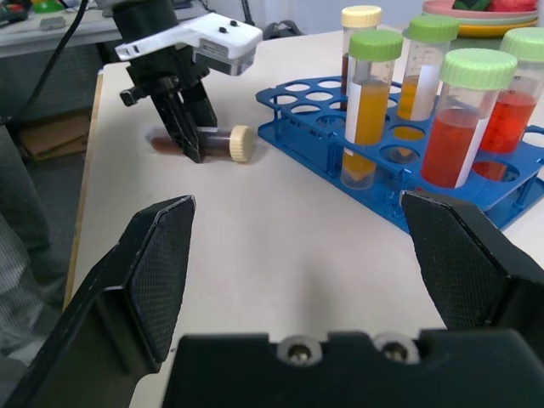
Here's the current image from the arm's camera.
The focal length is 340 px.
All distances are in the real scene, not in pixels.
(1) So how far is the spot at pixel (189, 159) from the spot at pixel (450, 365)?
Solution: 12 inches
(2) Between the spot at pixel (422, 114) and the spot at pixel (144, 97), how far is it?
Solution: 9 inches
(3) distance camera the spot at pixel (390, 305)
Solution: 7 inches
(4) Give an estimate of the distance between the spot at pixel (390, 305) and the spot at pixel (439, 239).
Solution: 5 inches
